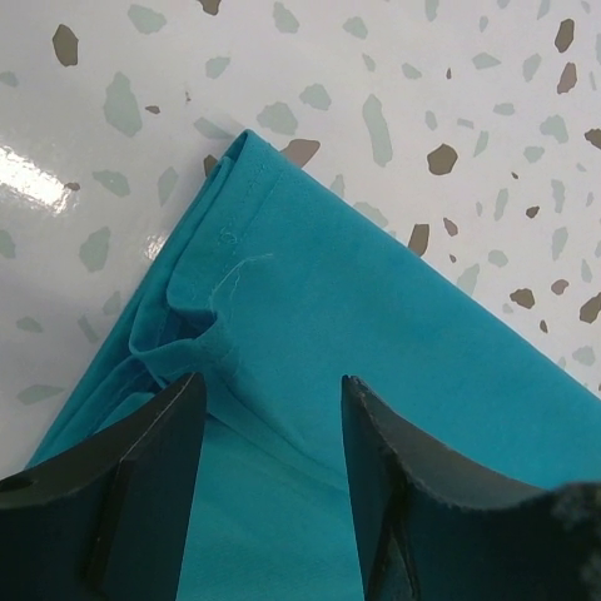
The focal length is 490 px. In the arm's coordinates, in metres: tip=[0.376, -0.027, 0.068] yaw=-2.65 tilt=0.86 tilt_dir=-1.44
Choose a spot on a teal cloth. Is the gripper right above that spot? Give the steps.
Teal cloth: at (274, 293)
Where the gripper would land: (229, 360)
Error right in the picture ~ 0.020 m
Error up in the picture ~ 0.026 m
Picture right, in the arm's axes = (cos(yaw), sin(yaw)) = (cos(-2.65), sin(-2.65)) = (-0.882, -0.472)
Picture up, in the arm's axes = (-sin(yaw), cos(yaw)) = (0.472, -0.882)
Move = error right * picture right + error up * picture up = 0.020 * (-0.882, -0.472) + 0.026 * (0.472, -0.882) = (-0.005, -0.032) m
New position = tip + move = (0.376, -0.027) + (-0.005, -0.032) = (0.371, -0.059) m
Distance to move = sqrt((-0.005)**2 + (-0.032)**2) = 0.032 m
Lined up (within 0.02 m)? 0.032 >= 0.02, so no
